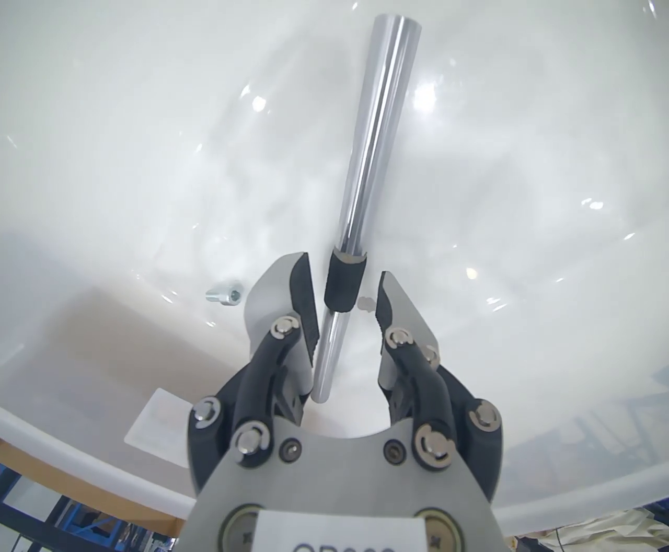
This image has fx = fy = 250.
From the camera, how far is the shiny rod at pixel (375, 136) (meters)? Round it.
I'd say 0.10 m.
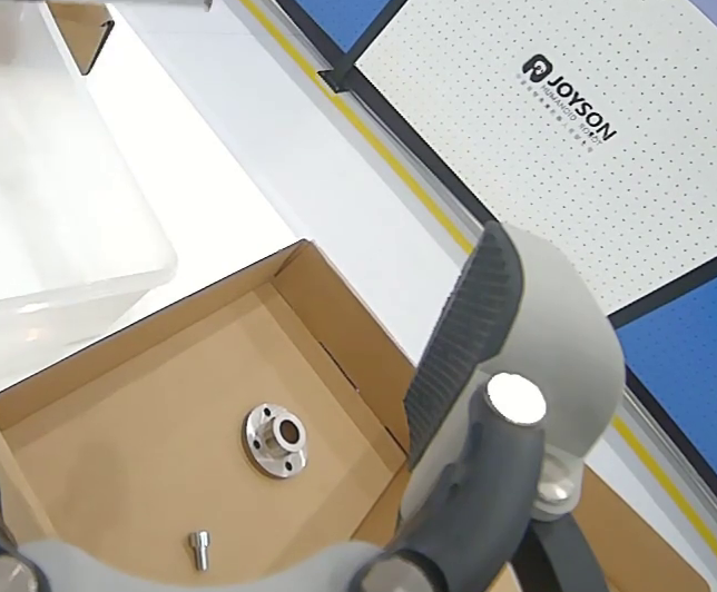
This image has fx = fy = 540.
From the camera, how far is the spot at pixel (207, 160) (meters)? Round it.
I'd say 0.55 m.
